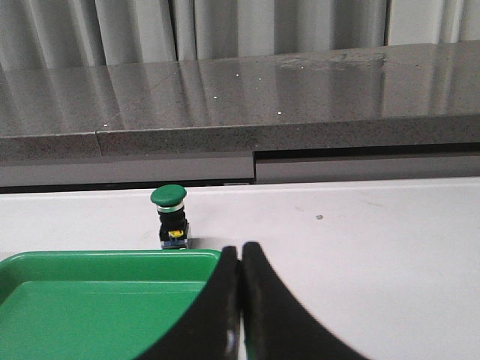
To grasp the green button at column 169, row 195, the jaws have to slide left.
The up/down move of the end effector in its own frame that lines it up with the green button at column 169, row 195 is 0.089 m down.
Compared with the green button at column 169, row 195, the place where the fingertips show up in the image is lower.
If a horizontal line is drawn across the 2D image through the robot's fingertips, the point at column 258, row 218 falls above it.
